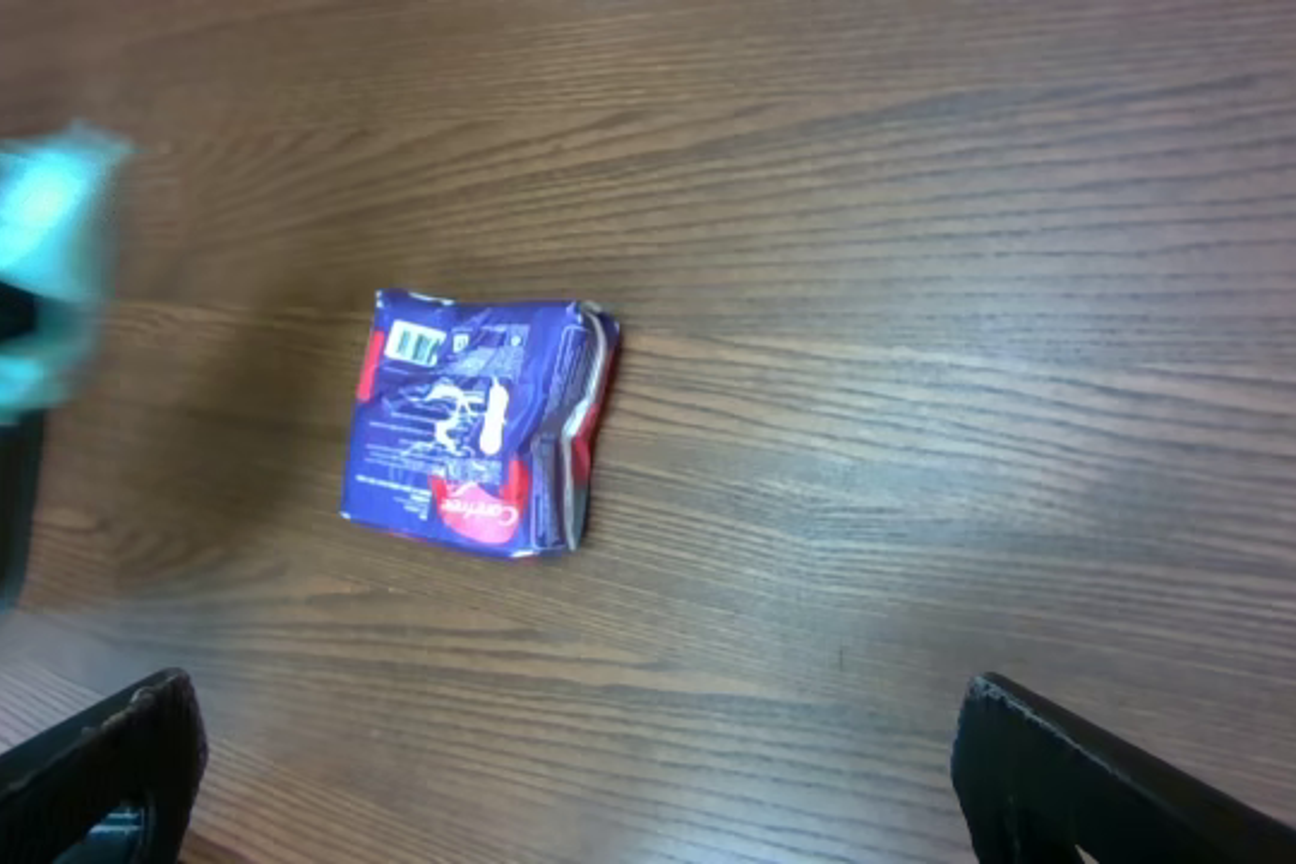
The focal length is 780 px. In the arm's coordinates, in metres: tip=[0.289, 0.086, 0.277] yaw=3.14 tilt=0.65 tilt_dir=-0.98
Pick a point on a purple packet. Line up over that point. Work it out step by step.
Purple packet: at (481, 382)
Going straight down, the gripper lands at: (822, 561)
Error right in the image ≈ -0.151 m
Error up in the image ≈ 0.084 m
Image right, in the arm's axes = (cos(yaw), sin(yaw)) = (cos(3.14), sin(3.14)) = (-1.000, 0.002)
Image up, in the arm's axes = (-sin(yaw), cos(yaw)) = (-0.002, -1.000)
Move = error right * image right + error up * image up = -0.151 * (-1.000, 0.002) + 0.084 * (-0.002, -1.000) = (0.151, -0.084) m
Target = tip + move = (0.289, 0.086) + (0.151, -0.084) = (0.440, 0.002) m
Distance to move = sqrt(0.151^2 + (-0.084)^2) = 0.173 m
Lined up before the move (within 0.02 m)? 0.173 >= 0.02, so no
